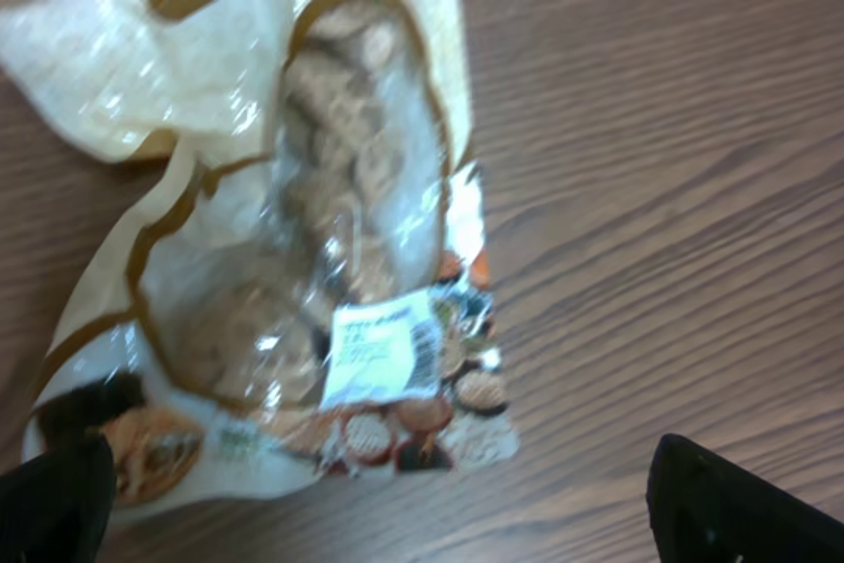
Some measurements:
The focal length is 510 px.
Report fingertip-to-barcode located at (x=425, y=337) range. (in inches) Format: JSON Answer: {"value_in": 3.2}
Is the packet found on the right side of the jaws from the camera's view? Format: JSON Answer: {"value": false}
